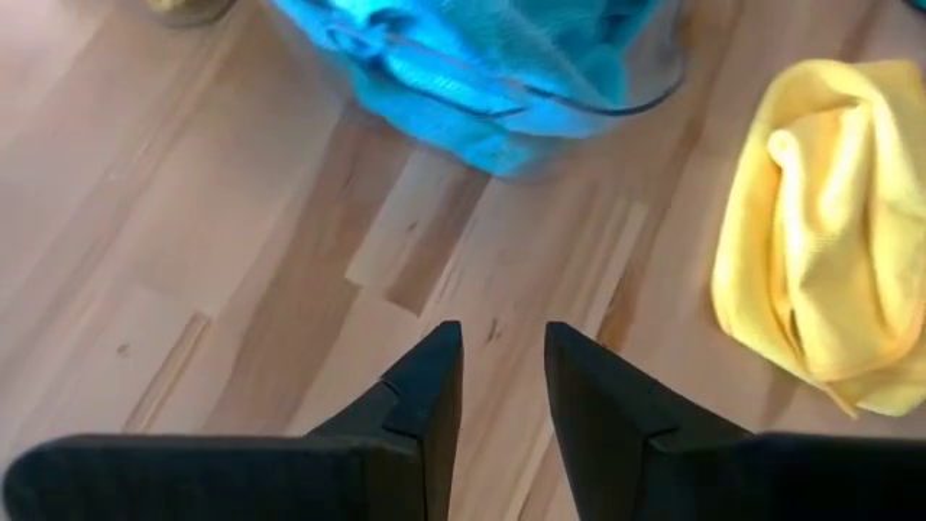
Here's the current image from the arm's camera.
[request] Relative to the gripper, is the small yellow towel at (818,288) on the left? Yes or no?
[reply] No.
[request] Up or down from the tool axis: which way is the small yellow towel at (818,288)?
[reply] Down.
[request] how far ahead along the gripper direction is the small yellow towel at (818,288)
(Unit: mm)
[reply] 125 millimetres.
